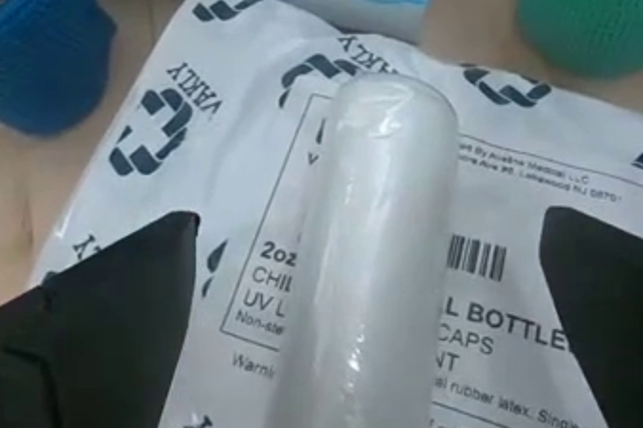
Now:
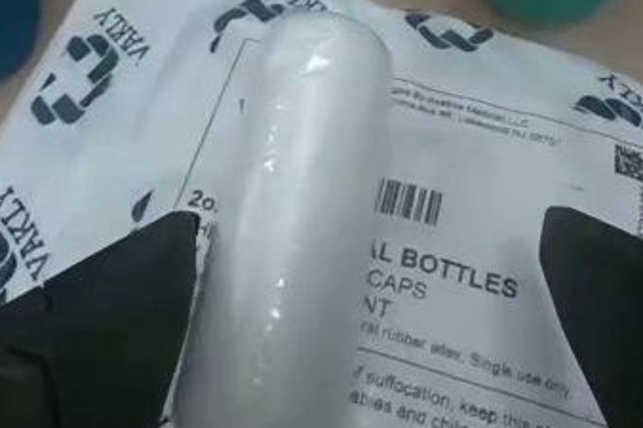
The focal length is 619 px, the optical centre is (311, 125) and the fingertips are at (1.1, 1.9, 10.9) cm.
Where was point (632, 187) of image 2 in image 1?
out of view
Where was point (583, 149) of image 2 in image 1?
out of view
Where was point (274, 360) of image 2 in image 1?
[353, 412]
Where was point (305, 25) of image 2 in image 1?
[375, 88]
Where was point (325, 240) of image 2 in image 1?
[395, 292]
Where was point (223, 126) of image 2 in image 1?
[292, 180]
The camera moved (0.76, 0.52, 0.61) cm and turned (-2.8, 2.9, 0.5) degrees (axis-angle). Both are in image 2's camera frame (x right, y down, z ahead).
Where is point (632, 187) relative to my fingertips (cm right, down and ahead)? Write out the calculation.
Match in image 1: out of view, so can't triangulate
Estimated depth ≈ 12.7 cm
Right of the camera = (x - centre x) * depth / focal length = (632 - 311) * 12.7 / 619 = 6.6 cm
Down from the camera = (y - centre y) * depth / focal length = (187 - 125) * 12.7 / 619 = 1.3 cm
Offset = (right, down, depth) - fingertips = (6.6, 1.3, 12.7) - (1.1, 1.9, 10.9) = (5.5, -0.6, 1.8) cm
Would the fingertips close on that exact spot? no
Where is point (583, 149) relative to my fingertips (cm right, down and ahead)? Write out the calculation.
Match in image 1: out of view, so can't triangulate
Estimated depth ≈ 13.2 cm
Right of the camera = (x - centre x) * depth / focal length = (583 - 311) * 13.2 / 619 = 5.8 cm
Down from the camera = (y - centre y) * depth / focal length = (149 - 125) * 13.2 / 619 = 0.5 cm
Offset = (right, down, depth) - fingertips = (5.8, 0.5, 13.2) - (1.1, 1.9, 10.9) = (4.7, -1.4, 2.3) cm
Would the fingertips close on that exact spot? no
